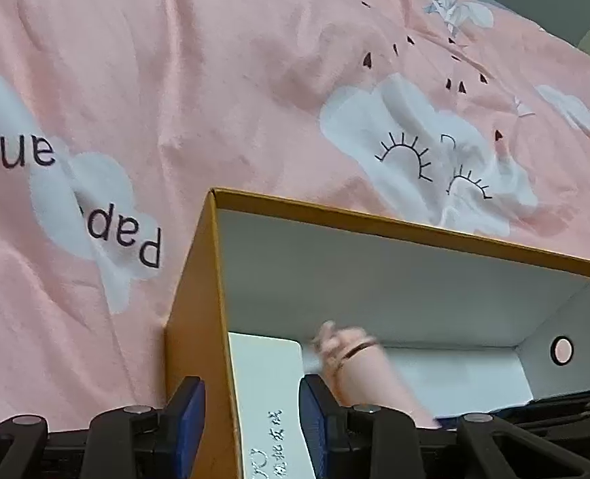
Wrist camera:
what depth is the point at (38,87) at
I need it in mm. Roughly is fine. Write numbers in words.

Two hundred seventy millimetres.

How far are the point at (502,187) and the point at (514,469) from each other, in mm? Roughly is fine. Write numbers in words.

Four hundred thirty-three millimetres.

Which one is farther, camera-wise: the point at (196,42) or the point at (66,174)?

The point at (196,42).

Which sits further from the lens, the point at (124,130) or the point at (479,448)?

The point at (124,130).

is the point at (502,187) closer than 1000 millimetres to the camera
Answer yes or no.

Yes.

